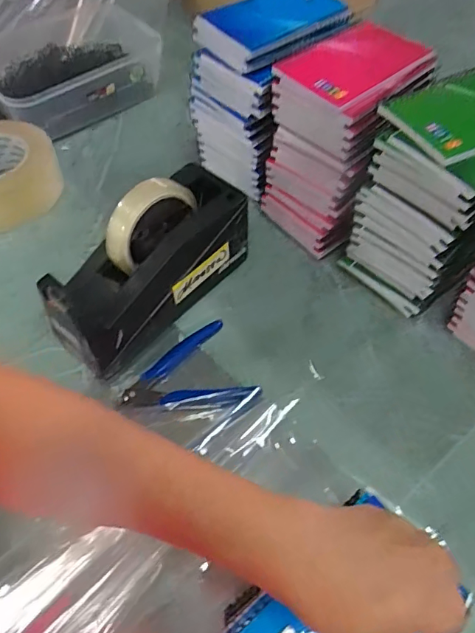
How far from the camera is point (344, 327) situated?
47.8cm

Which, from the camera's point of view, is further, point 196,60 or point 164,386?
point 196,60

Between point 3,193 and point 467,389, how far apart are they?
1.784ft

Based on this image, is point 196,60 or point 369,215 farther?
point 196,60

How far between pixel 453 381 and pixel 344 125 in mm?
254

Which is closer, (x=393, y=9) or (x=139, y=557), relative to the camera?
(x=139, y=557)

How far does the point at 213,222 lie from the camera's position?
44.6cm

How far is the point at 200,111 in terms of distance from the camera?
0.542 m

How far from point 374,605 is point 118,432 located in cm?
14.5

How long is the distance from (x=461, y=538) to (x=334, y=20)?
49.2 cm

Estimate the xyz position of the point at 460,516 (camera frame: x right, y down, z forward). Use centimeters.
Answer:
(17.4, 15.6, 38.1)

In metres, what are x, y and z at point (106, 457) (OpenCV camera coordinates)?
(-0.064, 0.069, 0.239)

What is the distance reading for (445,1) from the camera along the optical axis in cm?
100.8

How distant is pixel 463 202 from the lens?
37.0 cm

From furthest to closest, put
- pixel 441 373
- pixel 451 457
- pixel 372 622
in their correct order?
pixel 441 373 > pixel 451 457 > pixel 372 622

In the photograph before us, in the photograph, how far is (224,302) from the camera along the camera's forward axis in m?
0.492

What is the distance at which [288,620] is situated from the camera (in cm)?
29.8

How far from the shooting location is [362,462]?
0.411 metres

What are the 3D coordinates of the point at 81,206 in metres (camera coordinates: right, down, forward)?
(-0.179, -0.126, 0.560)

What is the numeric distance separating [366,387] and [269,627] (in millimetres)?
223

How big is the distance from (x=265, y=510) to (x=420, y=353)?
296 millimetres

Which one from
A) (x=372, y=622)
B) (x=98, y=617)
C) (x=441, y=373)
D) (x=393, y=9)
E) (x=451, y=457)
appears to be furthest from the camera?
(x=393, y=9)

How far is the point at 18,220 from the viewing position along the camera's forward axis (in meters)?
0.575
